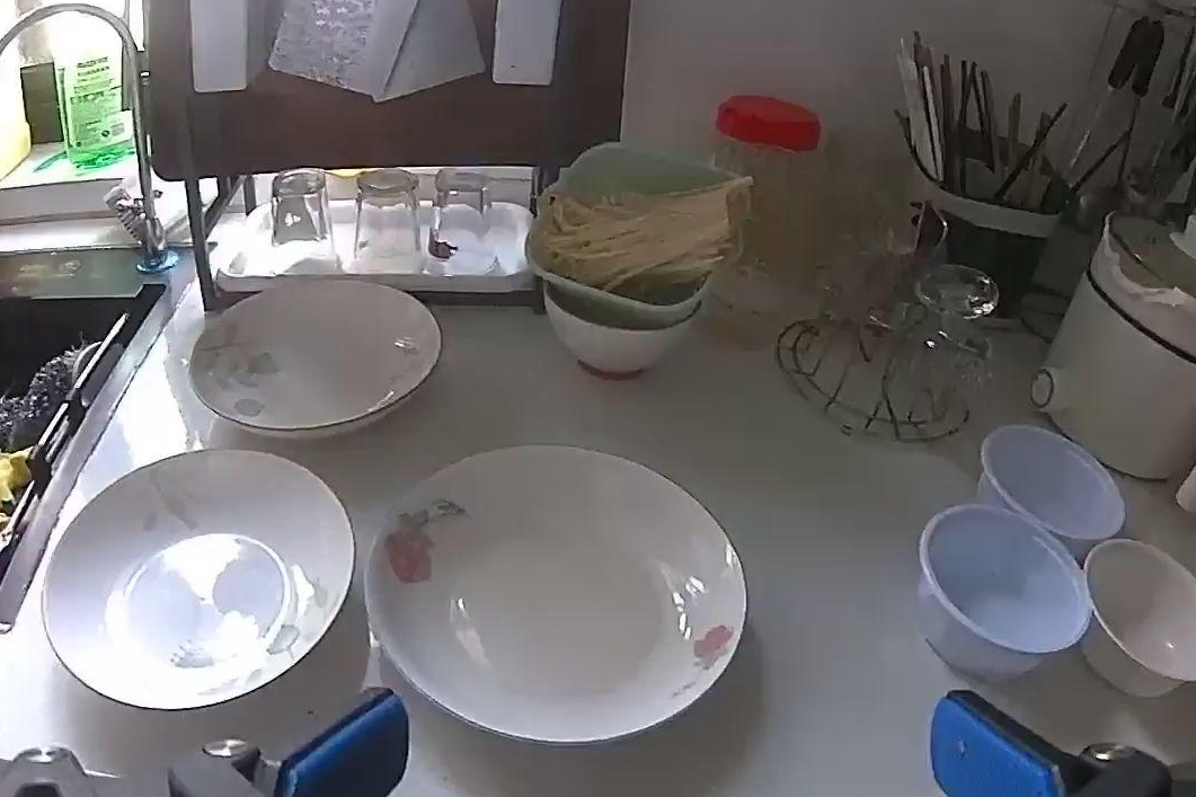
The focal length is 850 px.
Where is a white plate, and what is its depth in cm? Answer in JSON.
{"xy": [557, 595], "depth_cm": 47.3}
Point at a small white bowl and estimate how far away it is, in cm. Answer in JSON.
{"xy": [1145, 585], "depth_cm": 52.8}
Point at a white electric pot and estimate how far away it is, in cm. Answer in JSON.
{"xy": [1158, 336], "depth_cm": 57.6}
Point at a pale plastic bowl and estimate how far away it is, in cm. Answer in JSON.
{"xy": [1001, 595], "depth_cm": 52.8}
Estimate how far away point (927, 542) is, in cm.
49.0
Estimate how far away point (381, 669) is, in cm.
41.8
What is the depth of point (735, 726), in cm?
43.2
